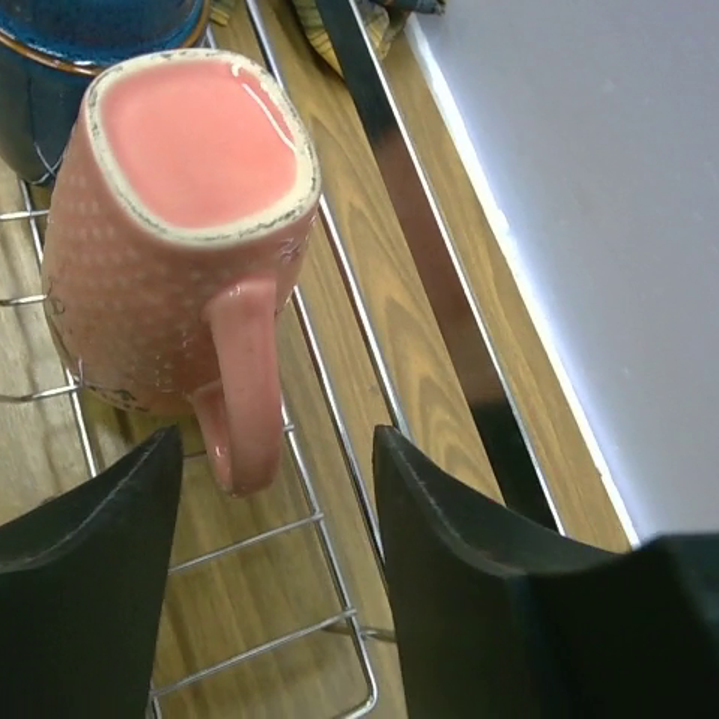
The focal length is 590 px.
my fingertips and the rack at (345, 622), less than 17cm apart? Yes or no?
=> yes
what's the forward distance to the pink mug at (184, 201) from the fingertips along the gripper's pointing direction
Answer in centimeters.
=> Roughly 1.0cm ahead of the tips.
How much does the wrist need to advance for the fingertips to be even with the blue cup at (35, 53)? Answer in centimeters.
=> Looks like 6.6cm.
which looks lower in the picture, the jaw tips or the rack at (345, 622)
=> The rack at (345, 622) is lower in the picture.
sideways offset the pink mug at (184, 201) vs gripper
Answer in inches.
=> Estimate: 0.6in to the left.
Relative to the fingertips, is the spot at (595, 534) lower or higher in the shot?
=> The spot at (595, 534) is lower in the shot.
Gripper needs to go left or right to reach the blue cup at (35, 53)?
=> Left for the blue cup at (35, 53).
